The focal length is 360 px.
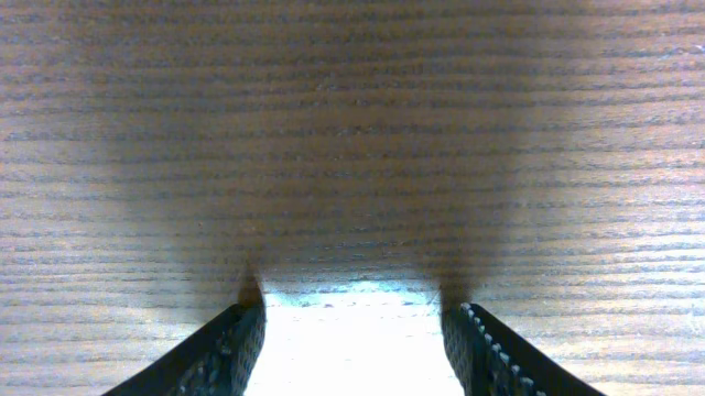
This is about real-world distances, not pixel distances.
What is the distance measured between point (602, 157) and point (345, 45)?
6.6 centimetres

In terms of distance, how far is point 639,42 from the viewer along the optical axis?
0.08 metres

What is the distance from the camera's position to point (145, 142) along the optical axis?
8.0 centimetres

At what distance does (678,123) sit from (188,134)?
114mm

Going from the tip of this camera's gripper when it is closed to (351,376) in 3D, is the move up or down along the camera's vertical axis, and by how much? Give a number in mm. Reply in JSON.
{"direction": "down", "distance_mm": 19}

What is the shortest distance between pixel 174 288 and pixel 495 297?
0.281 feet

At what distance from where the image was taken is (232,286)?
0.306 feet

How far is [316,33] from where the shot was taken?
74 millimetres

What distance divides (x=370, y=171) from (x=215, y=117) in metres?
0.04

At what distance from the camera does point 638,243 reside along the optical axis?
94mm

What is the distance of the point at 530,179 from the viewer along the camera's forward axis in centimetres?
8.7

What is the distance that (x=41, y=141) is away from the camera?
7.9cm

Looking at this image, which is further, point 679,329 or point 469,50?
point 679,329

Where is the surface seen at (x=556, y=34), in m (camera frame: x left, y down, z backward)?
(-0.043, -0.035, -0.076)

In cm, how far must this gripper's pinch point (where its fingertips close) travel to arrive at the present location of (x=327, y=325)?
0.7

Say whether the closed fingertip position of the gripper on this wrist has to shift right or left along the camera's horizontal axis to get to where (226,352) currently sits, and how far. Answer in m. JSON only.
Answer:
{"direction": "left", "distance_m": 0.027}

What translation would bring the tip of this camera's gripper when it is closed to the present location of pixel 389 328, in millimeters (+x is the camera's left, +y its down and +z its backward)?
(-11, 2, -4)

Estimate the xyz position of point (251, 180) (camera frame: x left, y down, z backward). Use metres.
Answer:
(0.024, -0.004, -0.084)

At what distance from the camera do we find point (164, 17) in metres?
0.07

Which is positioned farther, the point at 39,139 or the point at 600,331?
the point at 600,331

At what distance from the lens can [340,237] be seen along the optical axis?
90 mm

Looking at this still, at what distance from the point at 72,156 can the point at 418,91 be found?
79 mm

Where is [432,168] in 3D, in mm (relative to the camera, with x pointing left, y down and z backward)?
(-18, -7, -85)

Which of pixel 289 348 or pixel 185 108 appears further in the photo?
pixel 289 348

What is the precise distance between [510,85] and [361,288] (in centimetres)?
6.1
